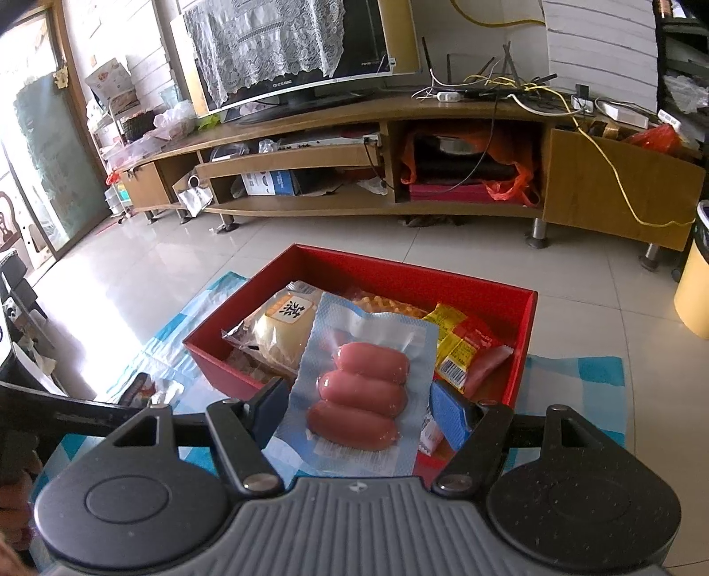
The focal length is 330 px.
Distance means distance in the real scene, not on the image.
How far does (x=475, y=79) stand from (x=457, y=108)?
0.300 metres

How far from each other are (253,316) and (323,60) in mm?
918

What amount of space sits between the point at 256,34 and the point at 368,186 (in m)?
0.679

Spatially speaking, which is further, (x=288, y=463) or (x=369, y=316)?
(x=288, y=463)

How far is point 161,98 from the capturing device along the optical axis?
3.961 ft

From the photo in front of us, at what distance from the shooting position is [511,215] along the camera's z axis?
0.755 m

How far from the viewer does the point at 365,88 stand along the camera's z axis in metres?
0.985

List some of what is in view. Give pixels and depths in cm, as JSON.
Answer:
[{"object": "yellow-red packet", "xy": [461, 350], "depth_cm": 26.3}, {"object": "wrapped bun", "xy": [279, 328], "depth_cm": 26.5}]

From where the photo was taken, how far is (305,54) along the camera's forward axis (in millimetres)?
796

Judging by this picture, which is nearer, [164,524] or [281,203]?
[164,524]

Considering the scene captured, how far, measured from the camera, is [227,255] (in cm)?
110.4

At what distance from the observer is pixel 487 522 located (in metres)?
0.045

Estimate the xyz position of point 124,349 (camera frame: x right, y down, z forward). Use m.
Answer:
(-0.734, 0.132, 0.851)

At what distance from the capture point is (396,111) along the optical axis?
696 mm

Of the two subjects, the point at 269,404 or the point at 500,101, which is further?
the point at 500,101

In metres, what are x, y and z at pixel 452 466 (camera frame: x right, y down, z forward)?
(0.020, 0.033, 0.061)

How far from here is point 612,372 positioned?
261 millimetres

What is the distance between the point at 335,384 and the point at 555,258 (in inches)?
34.00
